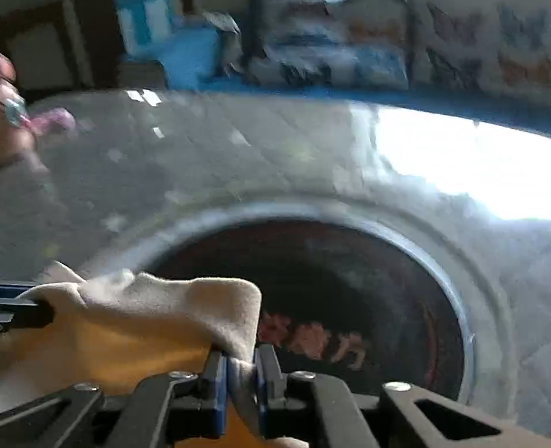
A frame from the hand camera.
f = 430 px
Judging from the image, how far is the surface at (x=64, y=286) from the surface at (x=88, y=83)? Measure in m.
Approx. 2.788 m
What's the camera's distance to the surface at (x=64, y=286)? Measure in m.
Approx. 0.210 m
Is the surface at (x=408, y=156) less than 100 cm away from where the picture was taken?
Yes
